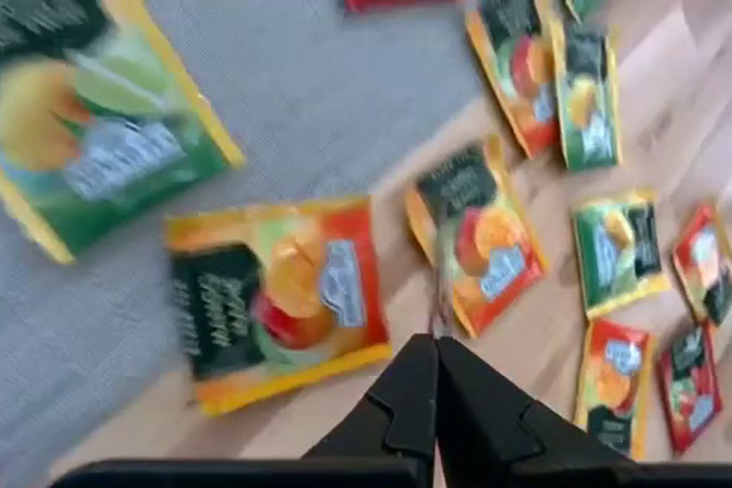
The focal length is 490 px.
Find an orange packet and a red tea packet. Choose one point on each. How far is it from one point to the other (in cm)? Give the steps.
Orange packet: at (461, 202), depth ≈ 21.9 cm
Red tea packet: at (687, 364), depth ≈ 32.1 cm
Offset across the image ≈ 18.6 cm
Depth offset = 32.1 - 21.9 = 10.2 cm
Straight-line distance = sqrt(offset across the image^2 + depth offset^2) = sqrt(18.6^2 + 10.2^2) = 21.2 cm
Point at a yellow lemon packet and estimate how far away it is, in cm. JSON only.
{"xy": [50, 84], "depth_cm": 13.8}
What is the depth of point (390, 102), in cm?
20.2
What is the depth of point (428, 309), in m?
0.21
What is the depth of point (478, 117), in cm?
22.8
